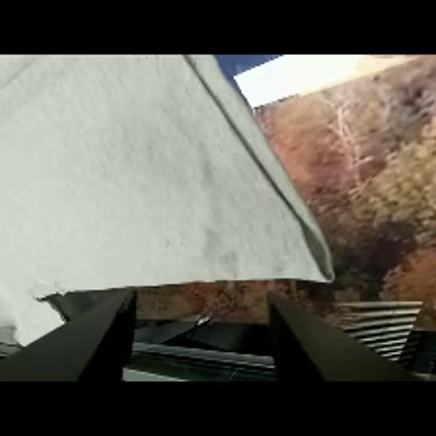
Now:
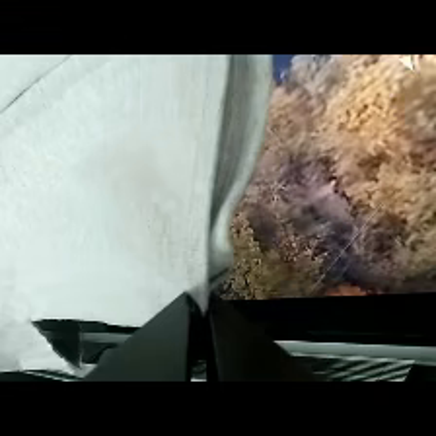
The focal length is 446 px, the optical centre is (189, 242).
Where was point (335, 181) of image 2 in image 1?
moved
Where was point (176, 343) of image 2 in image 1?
on the gripper
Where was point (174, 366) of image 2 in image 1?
on the gripper
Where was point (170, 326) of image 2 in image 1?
on the gripper
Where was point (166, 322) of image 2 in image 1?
on the gripper
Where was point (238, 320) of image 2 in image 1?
on the gripper
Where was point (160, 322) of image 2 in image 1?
on the gripper
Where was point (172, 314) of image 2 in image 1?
on the gripper
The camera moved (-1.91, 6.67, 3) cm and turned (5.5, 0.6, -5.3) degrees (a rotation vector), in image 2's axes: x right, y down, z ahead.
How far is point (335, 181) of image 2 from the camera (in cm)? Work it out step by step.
In image 1: it moved, so can't triangulate
Depth ≈ 23.9 cm
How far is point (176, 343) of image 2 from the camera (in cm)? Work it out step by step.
In image 1: it moves with the camera, so can't triangulate
Depth ≈ 11.7 cm
